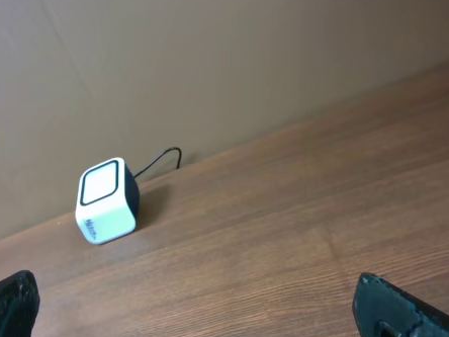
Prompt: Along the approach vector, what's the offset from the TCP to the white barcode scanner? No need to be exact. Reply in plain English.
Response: 39 cm from the fingertips.

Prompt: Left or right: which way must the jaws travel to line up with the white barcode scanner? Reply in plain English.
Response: It's left for the white barcode scanner.

